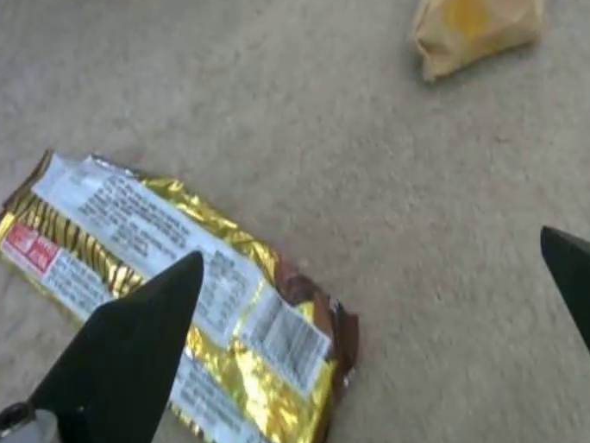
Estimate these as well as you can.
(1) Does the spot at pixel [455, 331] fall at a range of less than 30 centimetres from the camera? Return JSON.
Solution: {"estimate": true}
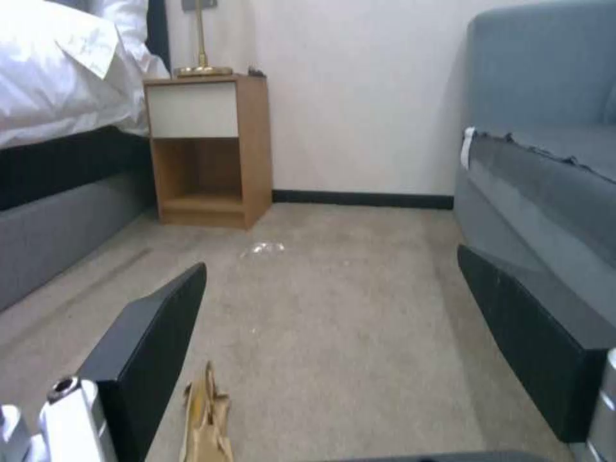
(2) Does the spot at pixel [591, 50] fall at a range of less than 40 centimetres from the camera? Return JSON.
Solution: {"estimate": false}
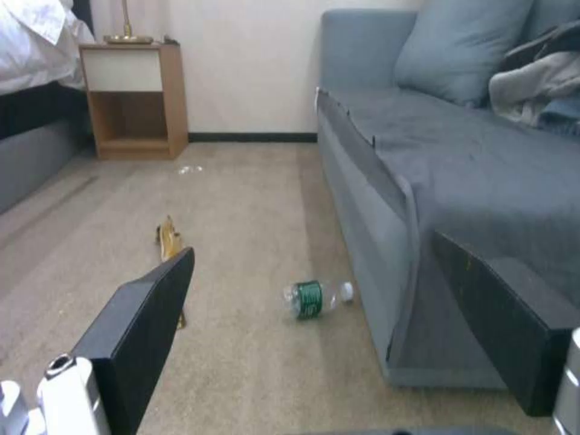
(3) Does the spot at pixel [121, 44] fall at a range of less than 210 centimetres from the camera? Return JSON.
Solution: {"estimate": true}
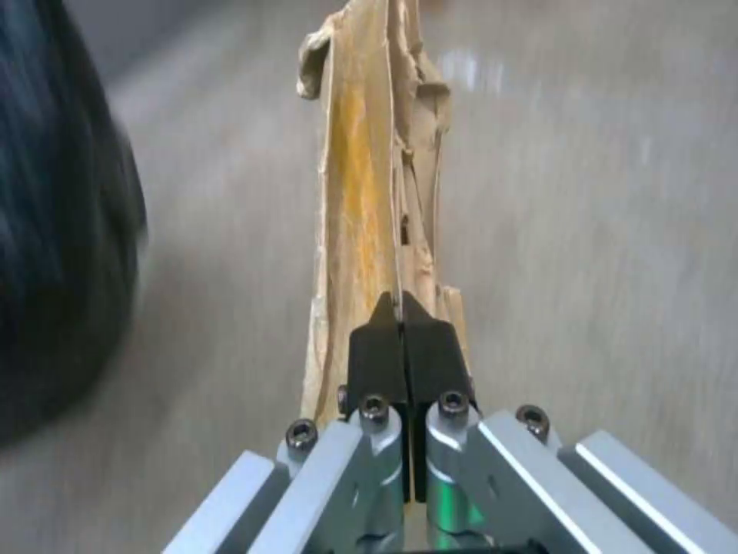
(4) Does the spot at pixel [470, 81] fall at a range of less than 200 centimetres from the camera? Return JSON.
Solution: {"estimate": true}
